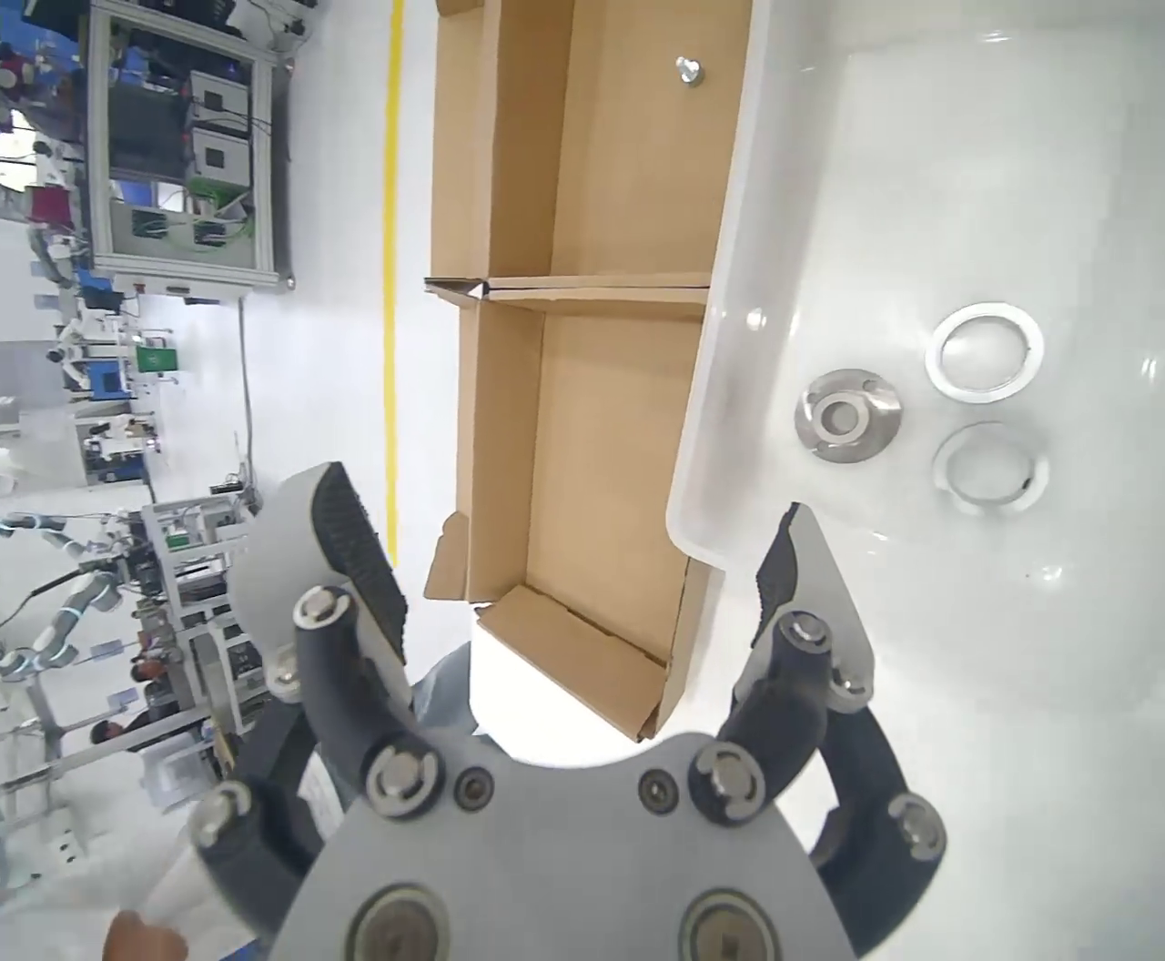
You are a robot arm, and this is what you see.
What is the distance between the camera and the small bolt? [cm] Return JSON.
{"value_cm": 27}
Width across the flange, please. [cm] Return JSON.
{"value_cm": 5}
